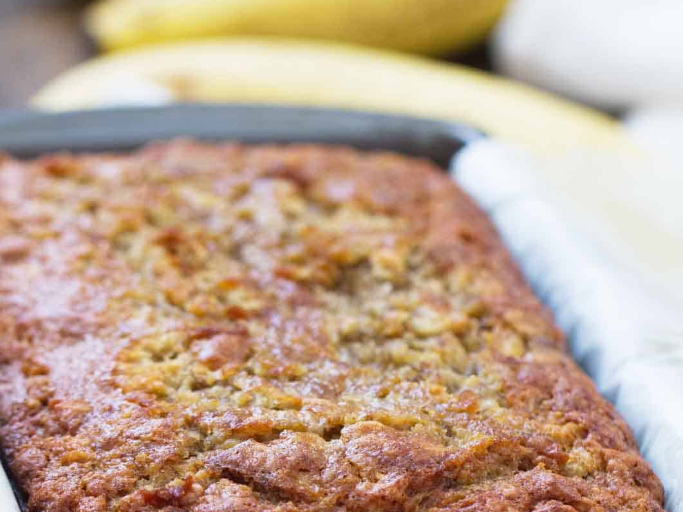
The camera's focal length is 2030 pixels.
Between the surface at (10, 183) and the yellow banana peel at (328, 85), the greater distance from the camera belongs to the yellow banana peel at (328, 85).
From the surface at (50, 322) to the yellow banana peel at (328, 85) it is 8 inches.
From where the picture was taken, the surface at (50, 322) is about 17 inches away.
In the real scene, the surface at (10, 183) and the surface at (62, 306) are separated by 2 inches, point to point.
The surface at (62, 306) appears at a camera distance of 17 inches.
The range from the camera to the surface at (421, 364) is 17 inches.
